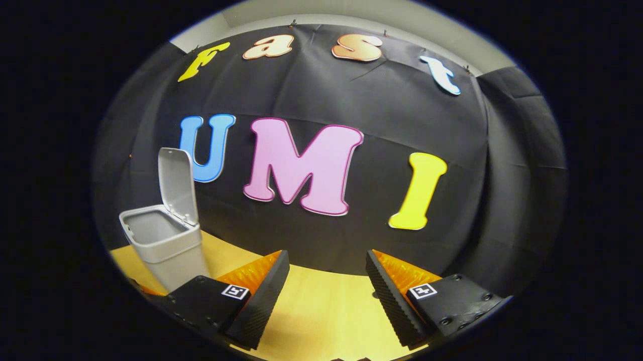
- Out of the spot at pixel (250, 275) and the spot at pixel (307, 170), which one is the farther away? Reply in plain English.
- The spot at pixel (307, 170) is further.
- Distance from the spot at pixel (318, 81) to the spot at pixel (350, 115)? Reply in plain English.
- I'd say 7 inches.
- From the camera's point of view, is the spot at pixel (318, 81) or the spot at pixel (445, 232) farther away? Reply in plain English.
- My answer is the spot at pixel (445, 232).
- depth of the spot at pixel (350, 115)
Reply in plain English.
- Estimated at 17 inches.
